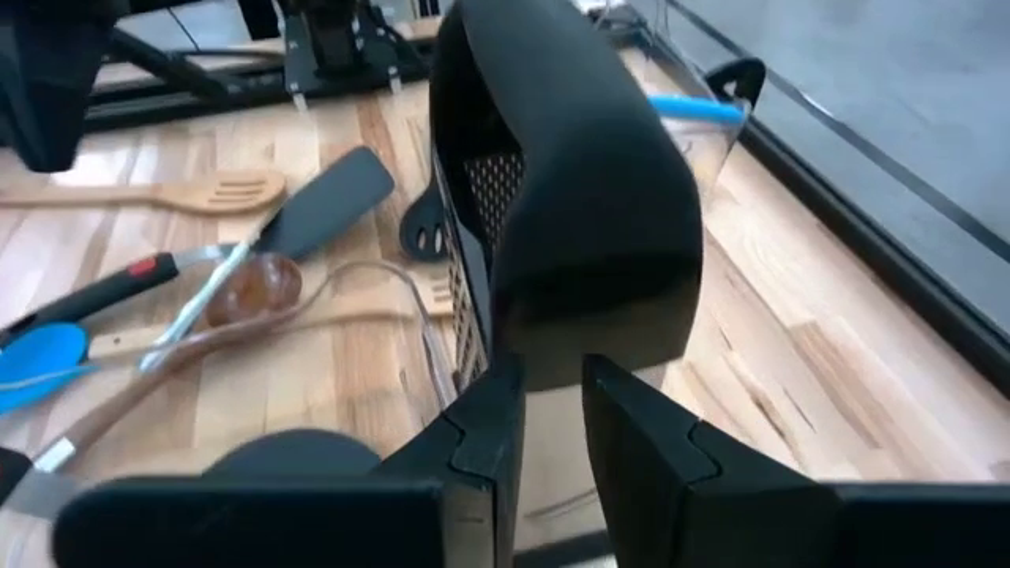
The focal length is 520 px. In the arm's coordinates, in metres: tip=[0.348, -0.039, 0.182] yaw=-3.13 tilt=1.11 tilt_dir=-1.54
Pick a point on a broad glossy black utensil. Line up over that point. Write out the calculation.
Broad glossy black utensil: at (568, 207)
Where the gripper would land: below the image
Gap right in the image ≈ 0.003 m
Gap up in the image ≈ 0.021 m
Image right, in the arm's axes = (cos(yaw), sin(yaw)) = (cos(-3.13), sin(-3.13)) = (-1.000, -0.012)
Image up, in the arm's axes = (-sin(yaw), cos(yaw)) = (0.012, -1.000)
Move = gap right · image right + gap up · image up = 0.003 · (-1.000, -0.012) + 0.021 · (0.012, -1.000) = (-0.003, -0.021) m
New position = tip + move = (0.348, -0.039) + (-0.003, -0.021) = (0.345, -0.060) m
Length of the move = √((-0.003)² + (-0.021)²) = 0.021 m
Lined up already (within 0.02 m)? 0.021 ≥ 0.02, so no
